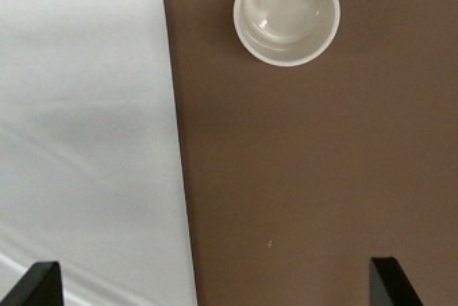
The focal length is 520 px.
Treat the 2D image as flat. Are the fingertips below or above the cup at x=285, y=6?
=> In the 2D image, the fingertips are below the cup at x=285, y=6.
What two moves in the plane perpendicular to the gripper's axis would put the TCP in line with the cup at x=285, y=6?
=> Move the gripper 5.0 cm to the right and 8.8 cm up.
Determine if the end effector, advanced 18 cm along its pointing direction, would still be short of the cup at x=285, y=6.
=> yes
